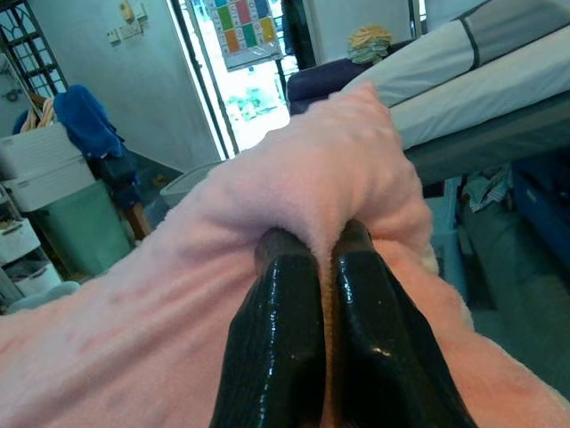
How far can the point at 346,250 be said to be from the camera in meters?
0.07

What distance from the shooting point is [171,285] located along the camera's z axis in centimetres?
11.2

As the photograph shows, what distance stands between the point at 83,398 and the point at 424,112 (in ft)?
1.96

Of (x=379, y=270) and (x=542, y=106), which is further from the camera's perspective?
(x=542, y=106)

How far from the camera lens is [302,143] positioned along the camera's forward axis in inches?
4.14

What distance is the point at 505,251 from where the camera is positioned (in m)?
0.85

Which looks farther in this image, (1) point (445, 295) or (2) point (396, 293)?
(1) point (445, 295)

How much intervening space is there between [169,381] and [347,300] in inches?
2.36

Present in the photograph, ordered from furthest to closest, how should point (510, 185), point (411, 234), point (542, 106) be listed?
point (510, 185)
point (542, 106)
point (411, 234)

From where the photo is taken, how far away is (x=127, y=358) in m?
0.10

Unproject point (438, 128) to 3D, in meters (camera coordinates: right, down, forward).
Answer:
(0.252, -0.135, 0.581)

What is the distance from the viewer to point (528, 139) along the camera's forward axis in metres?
0.52

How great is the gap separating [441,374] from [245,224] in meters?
0.06

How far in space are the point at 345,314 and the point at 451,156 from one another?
602 mm

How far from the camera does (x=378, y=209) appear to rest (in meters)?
0.11

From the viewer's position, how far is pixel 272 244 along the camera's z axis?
8.4 centimetres

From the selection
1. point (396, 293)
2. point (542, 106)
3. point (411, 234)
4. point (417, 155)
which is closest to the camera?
point (396, 293)

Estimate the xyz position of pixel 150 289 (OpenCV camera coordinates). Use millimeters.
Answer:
(-43, 25, 116)

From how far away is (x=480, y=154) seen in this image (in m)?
0.56

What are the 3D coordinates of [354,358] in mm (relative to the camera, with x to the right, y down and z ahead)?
(12, 24, 61)

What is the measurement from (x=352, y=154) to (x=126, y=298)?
8.6 centimetres
